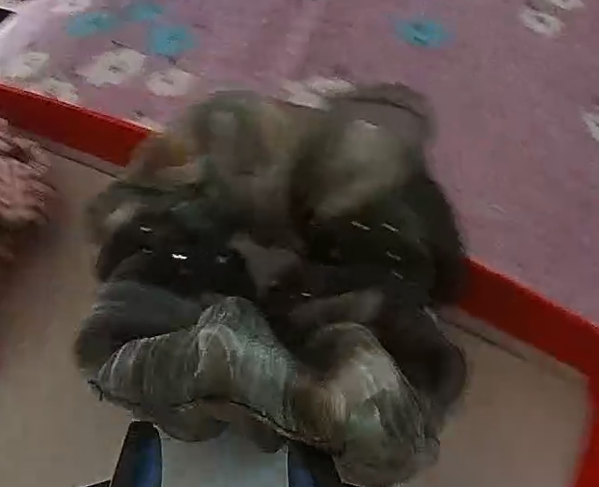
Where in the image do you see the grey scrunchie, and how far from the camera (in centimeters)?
[278,282], 12.2 centimeters

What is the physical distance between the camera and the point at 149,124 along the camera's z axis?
21.5 centimetres

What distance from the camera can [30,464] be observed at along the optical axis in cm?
13.8

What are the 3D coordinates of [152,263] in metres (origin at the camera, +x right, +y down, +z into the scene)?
(-0.031, 0.004, 0.120)

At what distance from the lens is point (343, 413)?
0.10m

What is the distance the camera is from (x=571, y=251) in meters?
0.18

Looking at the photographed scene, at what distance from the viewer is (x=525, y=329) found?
0.495 feet

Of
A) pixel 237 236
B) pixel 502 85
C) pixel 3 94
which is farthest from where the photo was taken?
pixel 502 85

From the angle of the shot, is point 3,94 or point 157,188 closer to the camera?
point 157,188

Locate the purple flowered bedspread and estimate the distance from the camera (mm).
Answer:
(512, 20), 244 mm

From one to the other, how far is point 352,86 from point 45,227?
0.416 feet

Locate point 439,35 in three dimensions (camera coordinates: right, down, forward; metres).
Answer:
(0.063, -0.092, 0.238)

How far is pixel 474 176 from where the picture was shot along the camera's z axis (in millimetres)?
197

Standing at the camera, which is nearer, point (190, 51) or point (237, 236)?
point (237, 236)

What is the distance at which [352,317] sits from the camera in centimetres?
11.8

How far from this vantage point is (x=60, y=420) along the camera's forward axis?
14.5 centimetres

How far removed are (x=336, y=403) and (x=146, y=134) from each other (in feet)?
0.34

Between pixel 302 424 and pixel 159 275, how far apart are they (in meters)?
0.04
